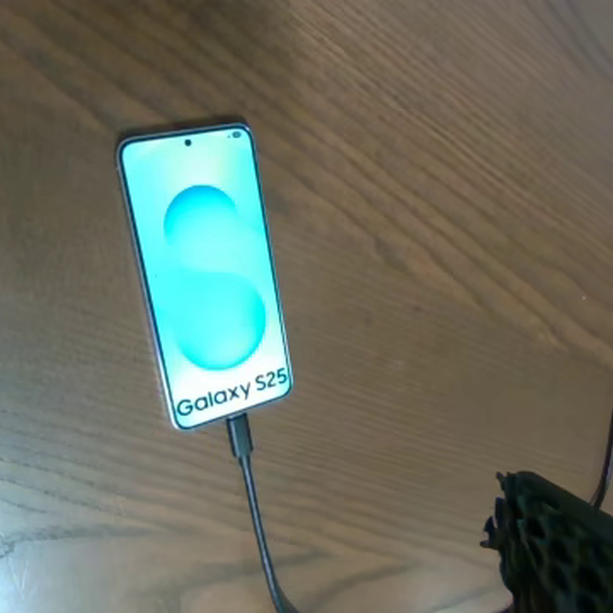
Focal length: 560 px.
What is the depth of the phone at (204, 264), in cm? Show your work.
True size ~ 14.3 cm
Endpoints: (182, 132), (230, 414)
Size in pixels = sqrt((230 - 182)**2 + (414 - 132)**2) = 286 px
Depth = focal length * true size / size in pixels = 560 * 14.3 / 286 = 28.0 cm
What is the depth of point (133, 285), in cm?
26.9
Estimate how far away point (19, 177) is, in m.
0.241
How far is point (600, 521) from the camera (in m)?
0.073
